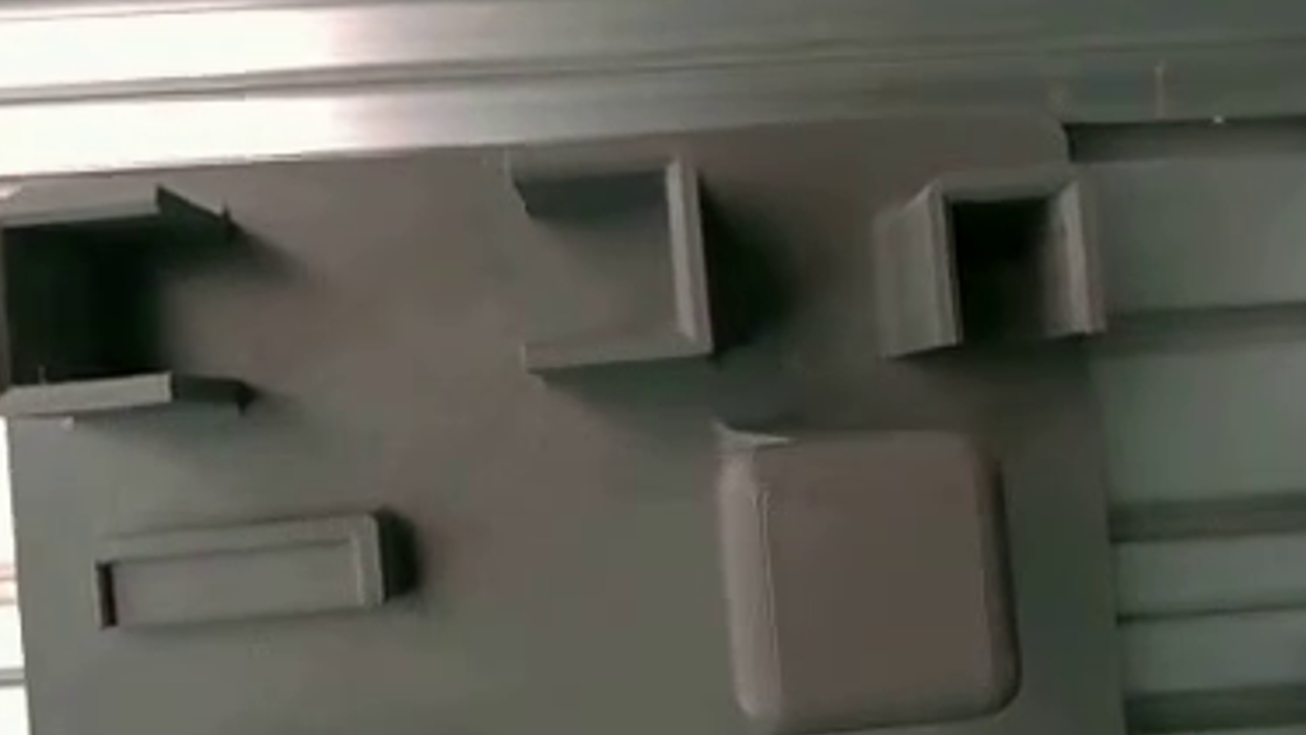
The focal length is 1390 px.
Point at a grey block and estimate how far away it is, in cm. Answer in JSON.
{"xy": [75, 257], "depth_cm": 25.9}
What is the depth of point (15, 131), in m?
0.28
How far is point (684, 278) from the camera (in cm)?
23.9
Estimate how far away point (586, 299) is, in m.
0.28
